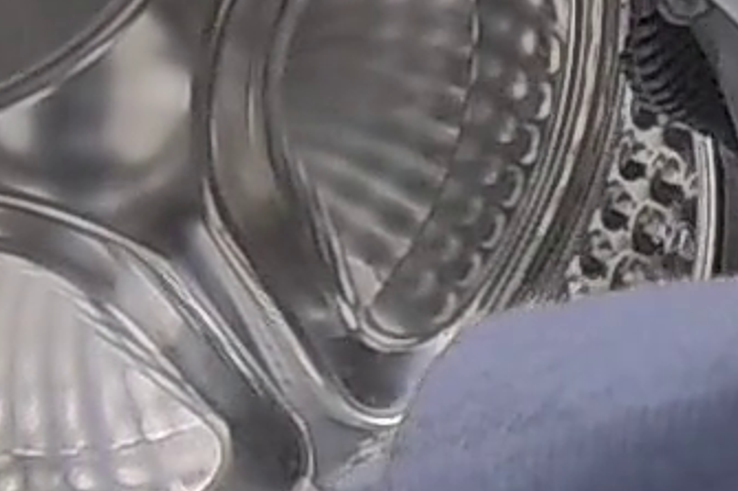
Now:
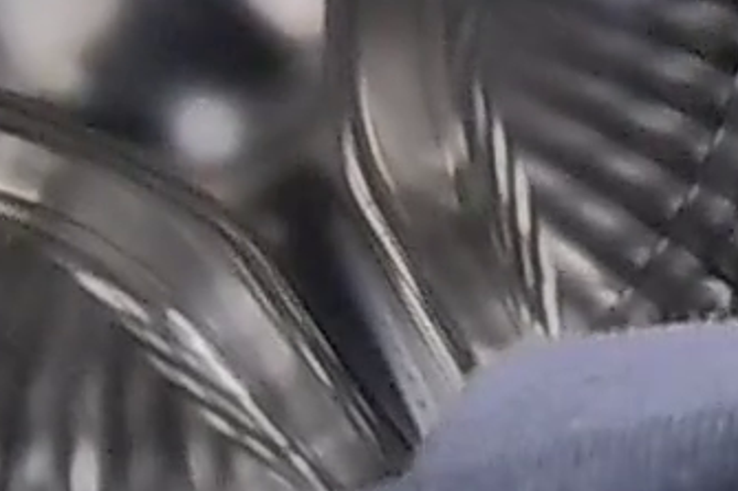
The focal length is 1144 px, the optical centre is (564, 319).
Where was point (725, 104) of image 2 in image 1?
[450, 151]
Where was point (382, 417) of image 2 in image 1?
[249, 364]
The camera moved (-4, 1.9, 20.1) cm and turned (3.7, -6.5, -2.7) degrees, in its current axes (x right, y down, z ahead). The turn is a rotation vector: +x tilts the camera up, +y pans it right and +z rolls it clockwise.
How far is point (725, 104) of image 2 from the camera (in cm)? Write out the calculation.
Match in image 1: (450, 151)
Lens distortion: small
With the camera's turn undone = (450, 151) rotated by (-3.7, 6.5, 2.7) degrees = (587, 224)
Disparity in x = 587 − 725 = -138 px
Pixels from centre = 587 − 564 = 23 px
Depth = (focal length × move right − pixels from centre × move ahead) / disparity = (1144 × (-4) − 23 × 20.1) / (-138) = (-4576 − 462.3) / (-138) = -5038.3 / (-138) = 36.5 cm
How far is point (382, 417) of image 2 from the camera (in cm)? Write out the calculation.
Match in image 1: (249, 364)
Lens distortion: small
With the camera's turn undone = (249, 364) rotated by (-3.7, 6.5, 2.7) degrees = (381, 425)
Disparity in y = 425 − 417 = 8 px, too small to triangulate
Estimated depth ≈ 34.0 cm
